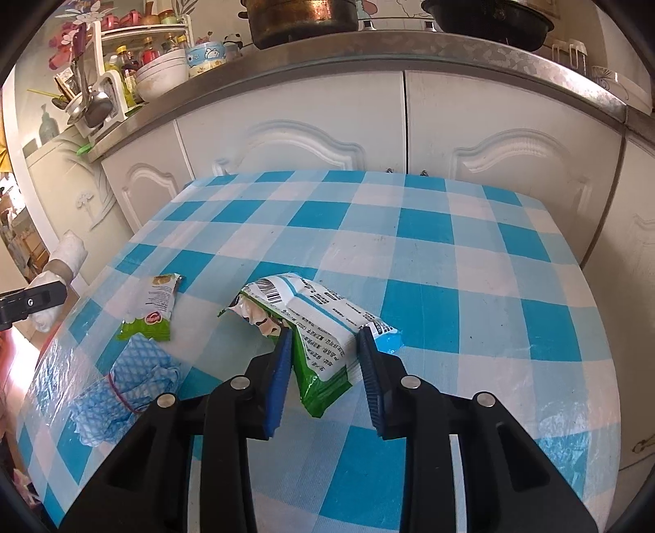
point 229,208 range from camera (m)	0.31
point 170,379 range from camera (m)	0.12
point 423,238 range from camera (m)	0.22
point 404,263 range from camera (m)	0.20
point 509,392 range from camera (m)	0.11
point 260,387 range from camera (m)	0.07
